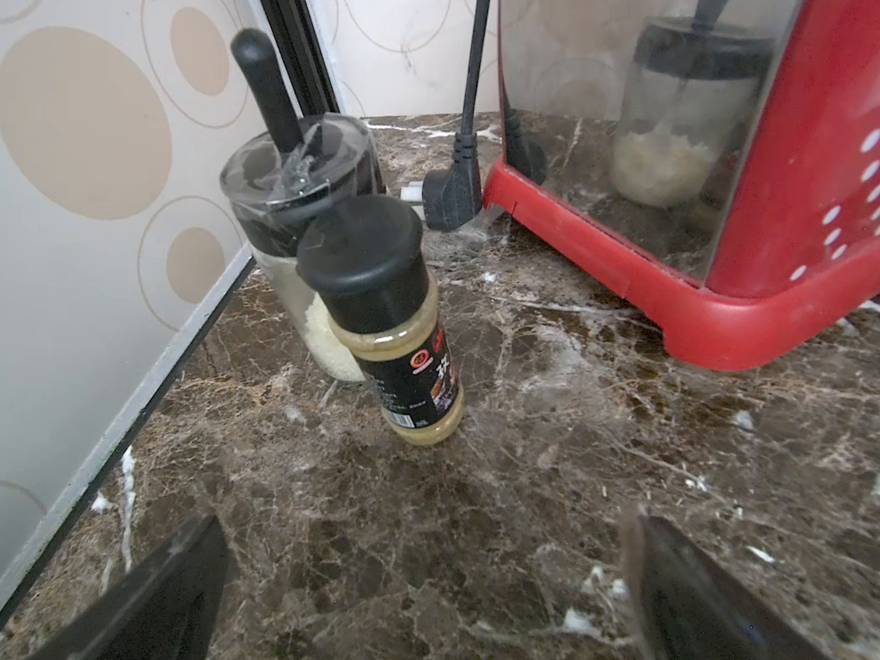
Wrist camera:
After releasing the red polka-dot toaster, which way in the camera image should the wrist move to get to the small seasoning bottle located at (360, 262), left or right? -> left
If you stuck a marker halfway between the red polka-dot toaster and the small seasoning bottle located at (360, 262), which side of the marker would the red polka-dot toaster be on, left or right? -> right
